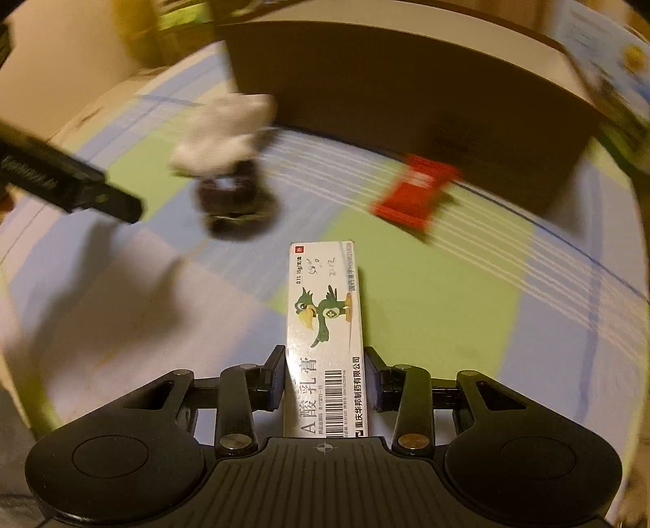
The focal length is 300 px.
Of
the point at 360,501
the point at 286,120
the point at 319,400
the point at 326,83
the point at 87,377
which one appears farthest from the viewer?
the point at 286,120

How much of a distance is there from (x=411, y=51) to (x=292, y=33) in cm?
9.9

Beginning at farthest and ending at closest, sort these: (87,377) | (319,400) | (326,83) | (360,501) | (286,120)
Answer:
(286,120)
(326,83)
(87,377)
(319,400)
(360,501)

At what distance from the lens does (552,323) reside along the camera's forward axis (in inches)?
6.74

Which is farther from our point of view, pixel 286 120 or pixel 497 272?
pixel 286 120

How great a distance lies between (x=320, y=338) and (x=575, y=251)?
0.779 feet

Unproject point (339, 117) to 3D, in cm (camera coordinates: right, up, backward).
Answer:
(1.4, 14.8, -24.8)

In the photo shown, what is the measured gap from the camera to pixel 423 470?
1.90 inches

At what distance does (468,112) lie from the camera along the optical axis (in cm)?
18.1

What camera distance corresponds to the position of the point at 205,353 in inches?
6.83

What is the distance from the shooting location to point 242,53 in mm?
222

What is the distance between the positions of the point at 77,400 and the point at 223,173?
22.7 cm

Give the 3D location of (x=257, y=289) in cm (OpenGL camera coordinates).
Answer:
(-4.4, -0.6, -19.5)

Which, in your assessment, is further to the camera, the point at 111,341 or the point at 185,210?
the point at 185,210

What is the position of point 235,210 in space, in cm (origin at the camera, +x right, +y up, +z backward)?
(-6.2, 4.8, -20.0)

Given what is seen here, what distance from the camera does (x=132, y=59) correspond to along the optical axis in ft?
3.67

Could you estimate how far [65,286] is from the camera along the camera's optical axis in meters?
0.20

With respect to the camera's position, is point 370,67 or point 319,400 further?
point 370,67

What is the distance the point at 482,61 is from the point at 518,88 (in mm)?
30

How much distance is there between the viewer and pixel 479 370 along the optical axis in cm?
16.1

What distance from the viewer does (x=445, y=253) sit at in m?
0.20

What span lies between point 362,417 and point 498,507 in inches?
3.34

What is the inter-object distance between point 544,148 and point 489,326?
140mm
